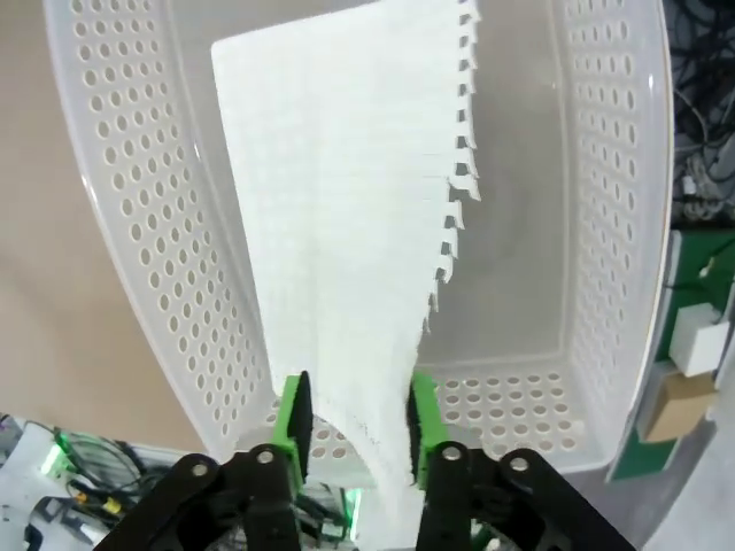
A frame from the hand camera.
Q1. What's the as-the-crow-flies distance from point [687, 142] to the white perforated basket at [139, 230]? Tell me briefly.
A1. The straight-line distance between point [687, 142] and the white perforated basket at [139, 230] is 120.9 cm.

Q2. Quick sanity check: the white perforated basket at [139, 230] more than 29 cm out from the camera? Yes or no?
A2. no

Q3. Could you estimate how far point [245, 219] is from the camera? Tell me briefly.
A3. The z-distance from the camera to point [245, 219] is 21.6 cm.

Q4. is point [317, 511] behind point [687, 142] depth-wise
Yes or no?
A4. no

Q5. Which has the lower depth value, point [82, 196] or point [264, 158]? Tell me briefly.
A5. Of point [82, 196] and point [264, 158], nearest the camera position is point [264, 158].

